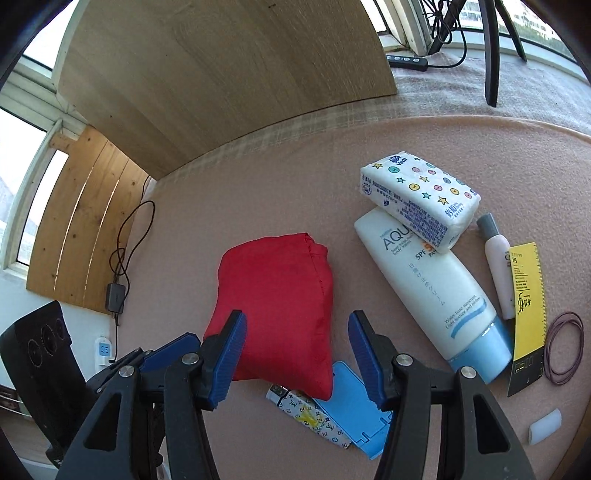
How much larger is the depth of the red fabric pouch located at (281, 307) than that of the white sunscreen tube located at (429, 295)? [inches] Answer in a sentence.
How much farther the red fabric pouch located at (281, 307) is than the white sunscreen tube located at (429, 295) from the camera: 1.3 inches.
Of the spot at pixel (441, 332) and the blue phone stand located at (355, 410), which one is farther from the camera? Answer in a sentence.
Of the blue phone stand located at (355, 410) and the spot at pixel (441, 332), the one farther from the camera is the blue phone stand located at (355, 410).
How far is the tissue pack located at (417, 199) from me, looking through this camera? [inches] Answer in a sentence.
Relative to the camera, the tissue pack located at (417, 199) sits at a depth of 4.4 inches.
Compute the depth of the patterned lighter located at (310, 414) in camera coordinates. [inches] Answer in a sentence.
Seen from the camera, the patterned lighter located at (310, 414) lies at a depth of 5.4 inches.
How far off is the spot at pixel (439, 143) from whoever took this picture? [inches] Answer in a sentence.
The distance between the lens and the spot at pixel (439, 143) is 5.9 inches.
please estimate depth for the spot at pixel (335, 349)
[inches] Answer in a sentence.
From the viewpoint of this photo, the spot at pixel (335, 349) is 6.1 inches away.
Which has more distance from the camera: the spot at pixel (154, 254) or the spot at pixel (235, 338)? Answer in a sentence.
Looking at the spot at pixel (235, 338) and the spot at pixel (154, 254), the one further back is the spot at pixel (154, 254).
